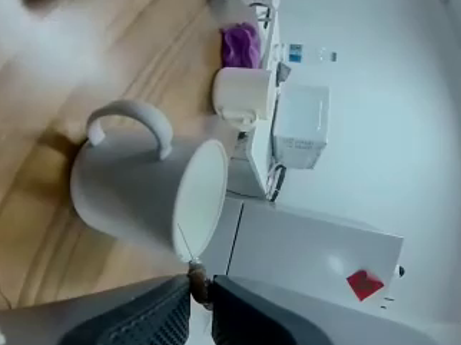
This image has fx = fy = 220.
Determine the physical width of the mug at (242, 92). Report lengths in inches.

3.7 inches

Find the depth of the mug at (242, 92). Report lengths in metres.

0.315 metres

